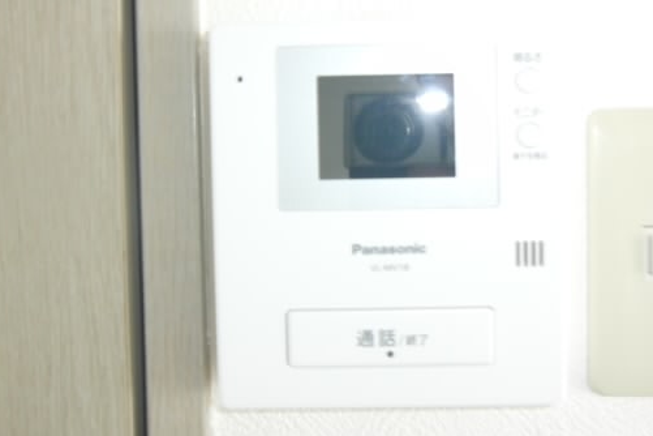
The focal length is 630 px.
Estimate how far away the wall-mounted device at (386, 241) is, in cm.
24.9
